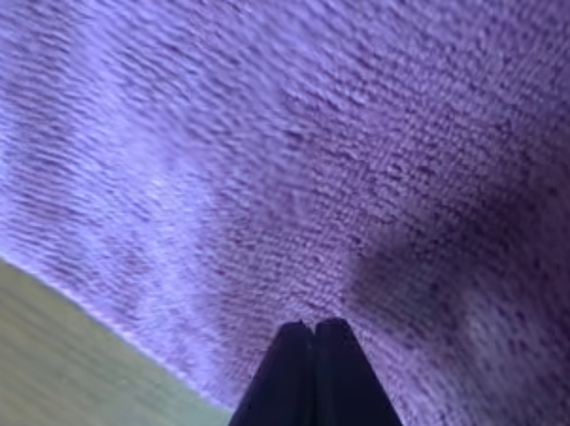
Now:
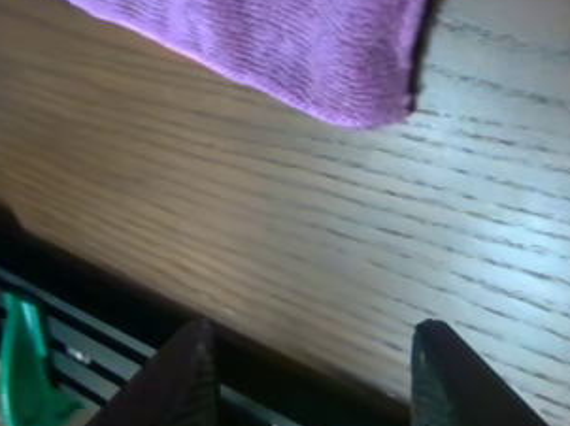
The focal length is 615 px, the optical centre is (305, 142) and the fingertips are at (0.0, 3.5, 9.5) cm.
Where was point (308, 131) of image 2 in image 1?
out of view
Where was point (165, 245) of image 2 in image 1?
out of view
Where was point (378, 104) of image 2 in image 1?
out of view
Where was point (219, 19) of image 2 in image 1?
[233, 358]
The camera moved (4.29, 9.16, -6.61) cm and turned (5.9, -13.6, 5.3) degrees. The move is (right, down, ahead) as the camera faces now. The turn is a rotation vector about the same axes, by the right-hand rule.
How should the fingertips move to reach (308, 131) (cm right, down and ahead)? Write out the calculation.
Same point in image 1: out of view, so can't triangulate
Estimated depth ≈ 18.5 cm
Right of the camera = (x − centre x) × depth / focal length = (308 − 305) × 18.5 / 615 = 0.1 cm
Down from the camera = (y − centre y) × depth / focal length = (131 − 142) × 18.5 / 615 = -0.3 cm
From the fingertips = (right, down, depth) − fingertips = (0.1, -0.3, 18.5) − (0.0, 3.5, 9.5) = (0.1, -3.8, 9.0) cm
Between the fingers? no
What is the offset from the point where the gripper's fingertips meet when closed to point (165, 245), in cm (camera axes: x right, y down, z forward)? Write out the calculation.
Same point in image 1: out of view, so can't triangulate
Estimated depth ≈ 24.4 cm
Right of the camera = (x − centre x) × depth / focal length = (165 − 305) × 24.4 / 615 = -5.6 cm
Down from the camera = (y − centre y) × depth / focal length = (245 − 142) × 24.4 / 615 = 4.1 cm
From the fingertips = (right, down, depth) − fingertips = (-5.6, 4.1, 24.4) − (0.0, 3.5, 9.5) = (-5.6, 0.6, 14.9) cm
Between the fingers? no
